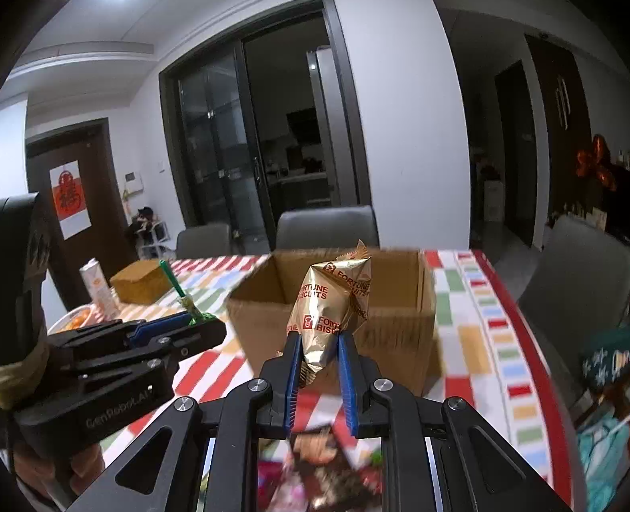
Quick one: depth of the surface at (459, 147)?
It's about 1.11 metres away.
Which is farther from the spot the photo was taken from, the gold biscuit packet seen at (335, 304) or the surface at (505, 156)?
The surface at (505, 156) is further away.
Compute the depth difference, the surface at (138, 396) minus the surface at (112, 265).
Just about -1.67 metres.
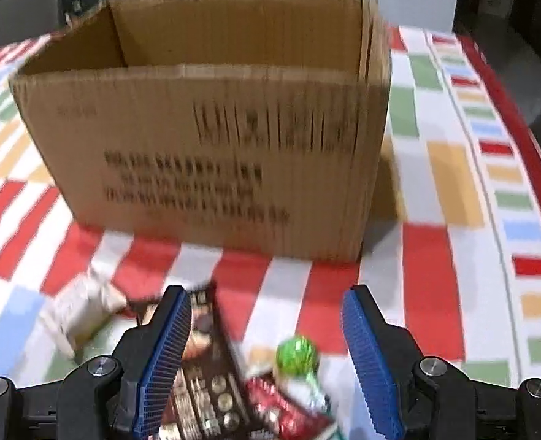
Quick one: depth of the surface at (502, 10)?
It's about 2.55 metres away.
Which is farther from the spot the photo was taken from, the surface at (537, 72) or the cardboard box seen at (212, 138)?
The surface at (537, 72) is further away.
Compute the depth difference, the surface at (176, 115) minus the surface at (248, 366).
Just about -0.04 metres.
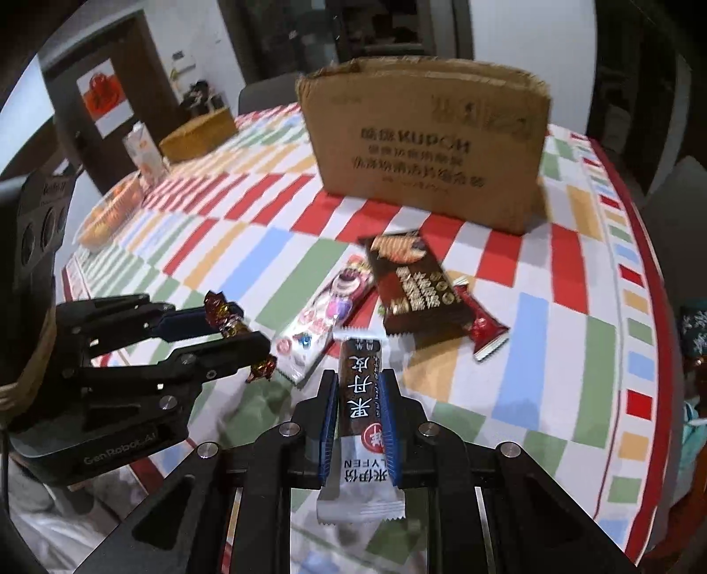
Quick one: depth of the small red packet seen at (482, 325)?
It's about 0.18 metres away.
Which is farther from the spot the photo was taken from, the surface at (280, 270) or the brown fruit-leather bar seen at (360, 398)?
The surface at (280, 270) is further away.
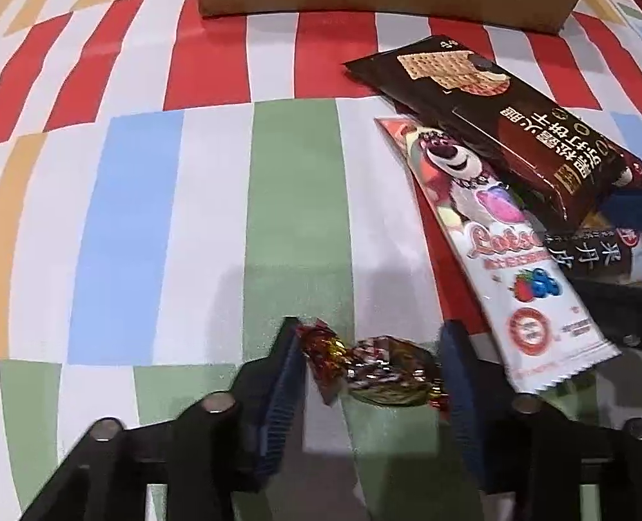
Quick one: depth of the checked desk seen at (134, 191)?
It's about 0.15 metres away.
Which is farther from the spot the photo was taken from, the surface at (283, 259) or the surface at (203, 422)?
The surface at (283, 259) is further away.
